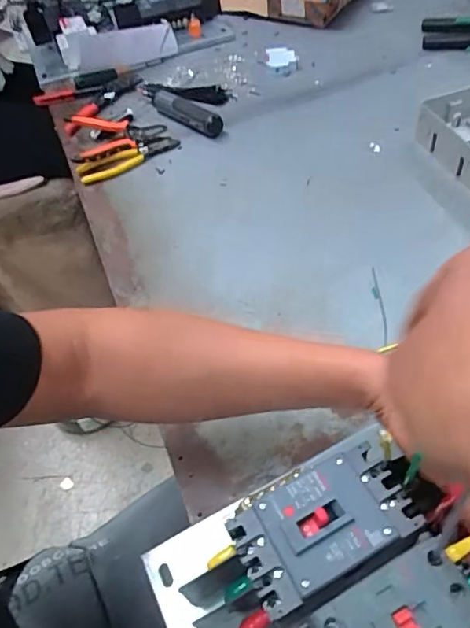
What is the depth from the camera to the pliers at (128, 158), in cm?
80.3
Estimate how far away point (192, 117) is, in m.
0.839
